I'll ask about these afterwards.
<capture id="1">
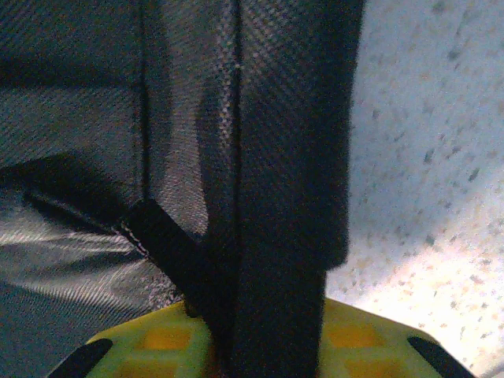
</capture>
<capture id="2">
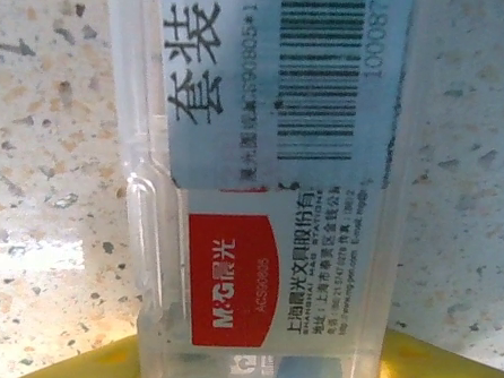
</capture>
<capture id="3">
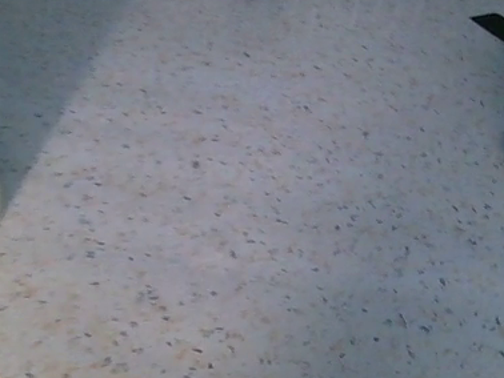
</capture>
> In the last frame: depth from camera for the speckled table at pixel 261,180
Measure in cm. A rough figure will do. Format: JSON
{"result_cm": 26}
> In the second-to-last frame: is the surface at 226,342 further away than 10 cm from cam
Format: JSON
{"result": false}
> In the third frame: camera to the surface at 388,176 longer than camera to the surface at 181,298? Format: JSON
{"result": true}
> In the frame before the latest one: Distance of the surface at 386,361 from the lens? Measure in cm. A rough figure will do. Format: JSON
{"result_cm": 8}
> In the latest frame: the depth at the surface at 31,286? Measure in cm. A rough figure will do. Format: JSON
{"result_cm": 21}
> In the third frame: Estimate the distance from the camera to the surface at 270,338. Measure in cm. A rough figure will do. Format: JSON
{"result_cm": 20}
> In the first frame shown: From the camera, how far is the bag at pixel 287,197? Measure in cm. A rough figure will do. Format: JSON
{"result_cm": 6}
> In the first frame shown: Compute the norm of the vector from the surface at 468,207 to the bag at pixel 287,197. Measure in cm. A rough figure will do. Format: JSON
{"result_cm": 9}
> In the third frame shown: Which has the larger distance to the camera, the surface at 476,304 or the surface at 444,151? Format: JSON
{"result": "surface at 444,151"}
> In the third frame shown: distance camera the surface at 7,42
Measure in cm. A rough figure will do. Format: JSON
{"result_cm": 32}
